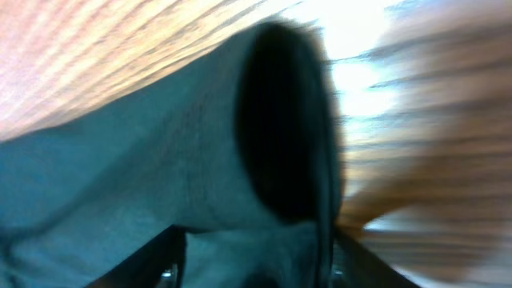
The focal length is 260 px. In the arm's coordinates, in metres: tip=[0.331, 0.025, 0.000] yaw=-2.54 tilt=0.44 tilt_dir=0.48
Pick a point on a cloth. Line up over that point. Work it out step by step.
Cloth: at (209, 152)
Spot straight below the gripper: (261, 225)
Offset right in the image ≈ -0.025 m
Offset up in the image ≈ 0.026 m
Image right, in the arm's axes = (cos(yaw), sin(yaw)) = (cos(-2.54), sin(-2.54)) = (-0.824, -0.566)
Image up, in the arm's axes = (-sin(yaw), cos(yaw)) = (0.566, -0.824)
Move = offset right × image right + offset up × image up = -0.025 × (-0.824, -0.566) + 0.026 × (0.566, -0.824) = (0.035, -0.007) m
New position = tip + move = (0.331, 0.025) + (0.035, -0.007) = (0.366, 0.018) m
Length of the move = √(0.035² + (-0.007)²) = 0.036 m
Lined up already (within 0.02 m)? 0.036 ≥ 0.02, so no
